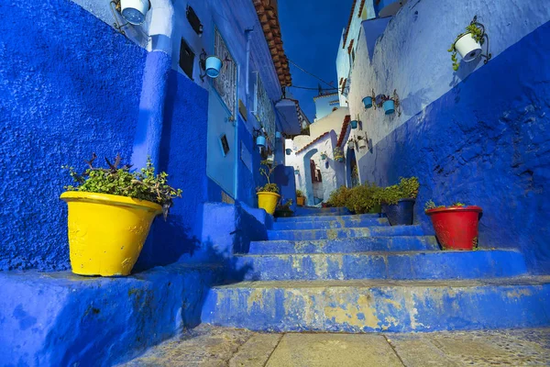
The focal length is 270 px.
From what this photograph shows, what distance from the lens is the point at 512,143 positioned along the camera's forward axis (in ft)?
8.45

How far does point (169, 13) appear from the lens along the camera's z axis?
9.45 feet

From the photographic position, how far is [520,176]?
2492mm

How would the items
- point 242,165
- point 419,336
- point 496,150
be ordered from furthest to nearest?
point 242,165
point 496,150
point 419,336

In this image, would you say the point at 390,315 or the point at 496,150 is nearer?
the point at 390,315

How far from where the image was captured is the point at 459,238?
2.79m

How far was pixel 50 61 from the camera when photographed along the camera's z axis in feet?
5.96

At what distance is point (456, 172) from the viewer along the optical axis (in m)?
3.30

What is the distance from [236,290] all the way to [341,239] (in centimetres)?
148

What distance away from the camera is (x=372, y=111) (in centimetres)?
676

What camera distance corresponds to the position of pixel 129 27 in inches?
99.6

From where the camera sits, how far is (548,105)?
2.24m

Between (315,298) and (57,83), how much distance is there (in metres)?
2.35

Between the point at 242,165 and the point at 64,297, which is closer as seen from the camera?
the point at 64,297

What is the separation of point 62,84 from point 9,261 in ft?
3.92

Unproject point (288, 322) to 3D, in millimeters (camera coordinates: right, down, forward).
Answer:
(96, 1002, 1930)

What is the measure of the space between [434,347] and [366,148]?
6.38 meters

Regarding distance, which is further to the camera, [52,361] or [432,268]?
[432,268]

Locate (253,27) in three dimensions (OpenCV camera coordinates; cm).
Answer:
(-47, -338, 582)

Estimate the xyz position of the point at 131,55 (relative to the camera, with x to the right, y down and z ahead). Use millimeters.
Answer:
(-1346, -1200, 2510)

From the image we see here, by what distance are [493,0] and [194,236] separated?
13.1ft

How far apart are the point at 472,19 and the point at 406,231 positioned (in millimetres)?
2665

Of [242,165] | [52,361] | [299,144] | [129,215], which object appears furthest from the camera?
[299,144]
